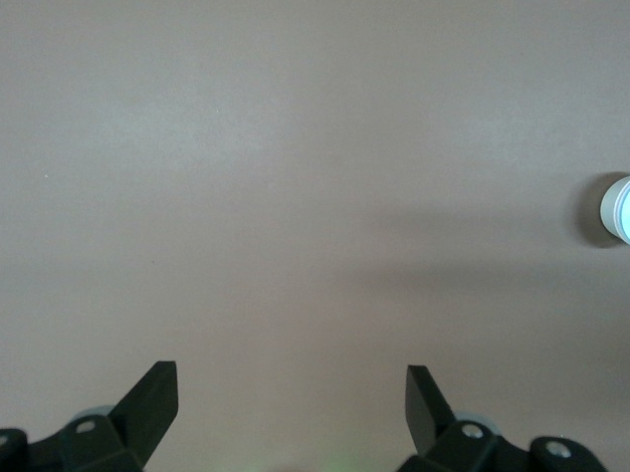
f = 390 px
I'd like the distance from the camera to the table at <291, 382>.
~0.648 m
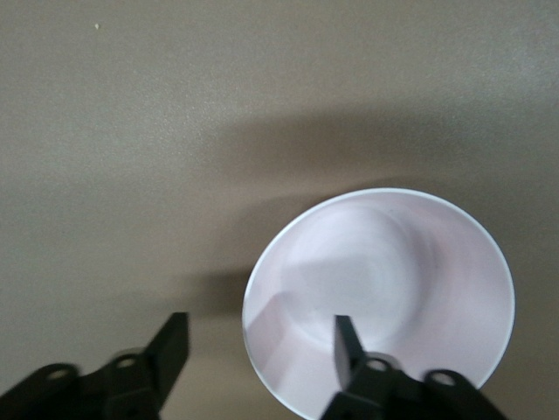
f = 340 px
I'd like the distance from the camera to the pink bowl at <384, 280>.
~0.187 m
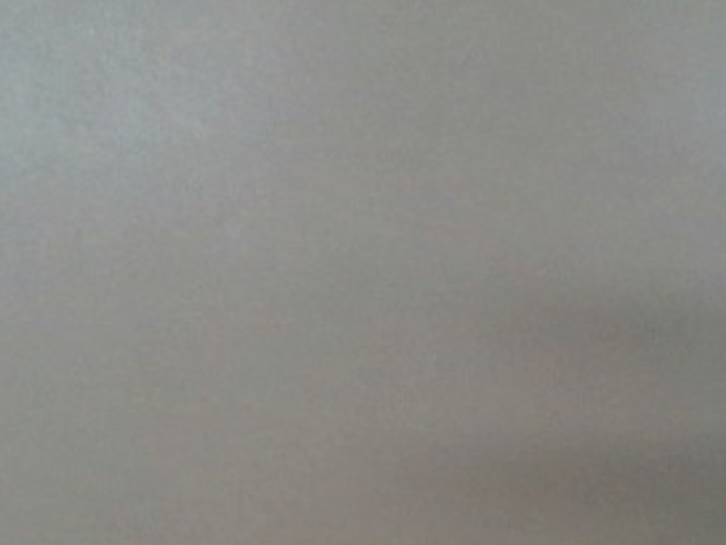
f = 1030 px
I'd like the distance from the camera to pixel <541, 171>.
~0.603 m
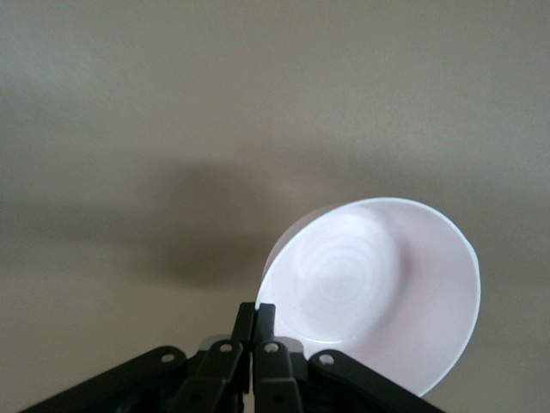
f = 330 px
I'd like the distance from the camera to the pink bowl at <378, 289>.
~0.209 m
